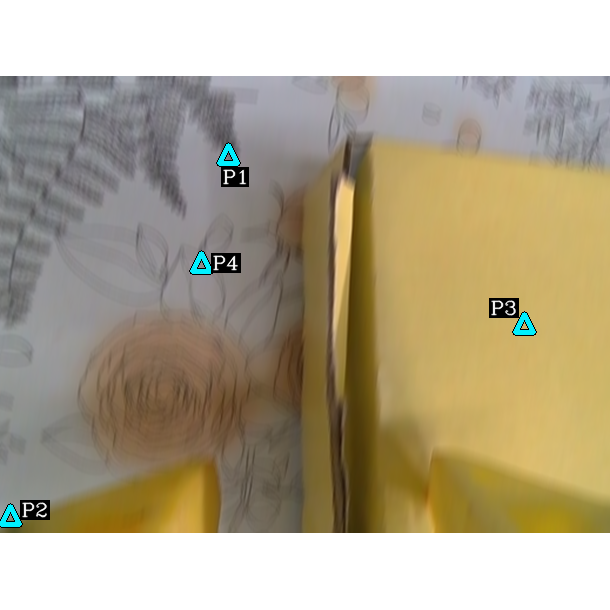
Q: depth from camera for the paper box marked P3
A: about 10.2 centimetres
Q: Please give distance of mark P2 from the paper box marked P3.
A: about 12.4 centimetres
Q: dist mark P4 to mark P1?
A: about 2.8 centimetres
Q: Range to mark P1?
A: about 11.6 centimetres
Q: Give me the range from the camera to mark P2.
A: about 10.4 centimetres
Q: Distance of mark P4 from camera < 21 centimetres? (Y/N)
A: Y
